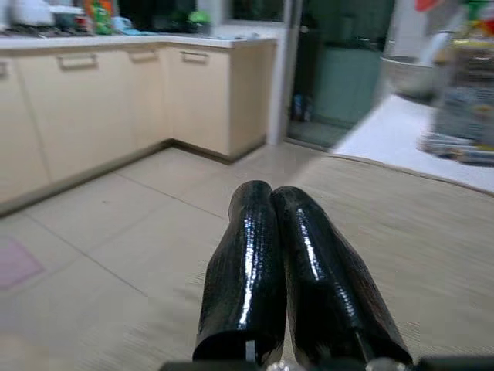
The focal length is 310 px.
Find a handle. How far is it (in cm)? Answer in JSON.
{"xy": [71, 61], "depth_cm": 122.3}
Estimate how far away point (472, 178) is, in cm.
31.2
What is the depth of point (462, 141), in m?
0.369
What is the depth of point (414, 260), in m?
0.198
